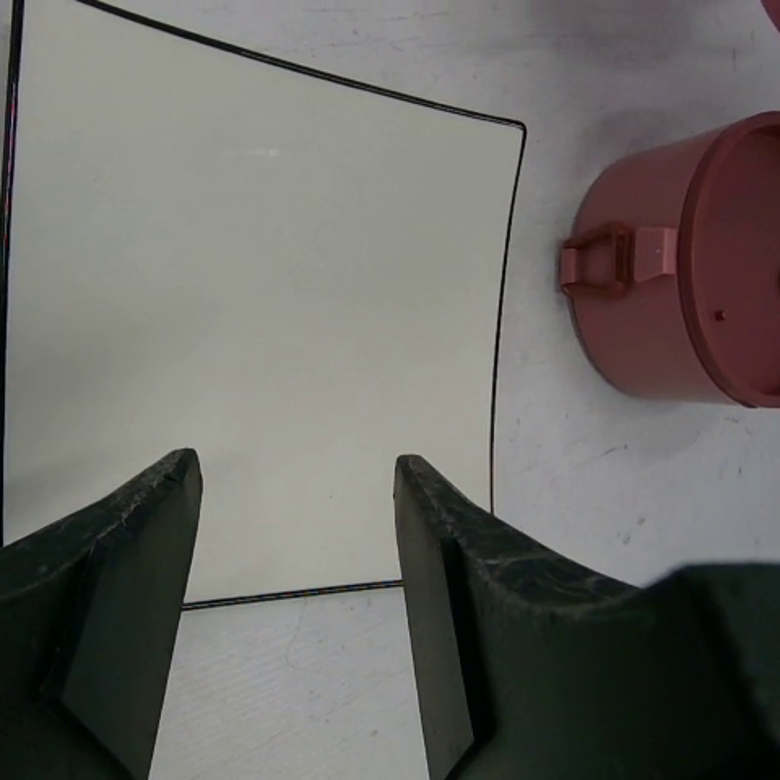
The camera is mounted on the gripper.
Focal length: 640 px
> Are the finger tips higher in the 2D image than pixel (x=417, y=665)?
yes
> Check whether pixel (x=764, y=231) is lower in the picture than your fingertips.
no
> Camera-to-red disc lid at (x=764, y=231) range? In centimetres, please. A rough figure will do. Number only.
32
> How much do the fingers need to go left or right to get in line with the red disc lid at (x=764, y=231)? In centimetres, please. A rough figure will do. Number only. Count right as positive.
23
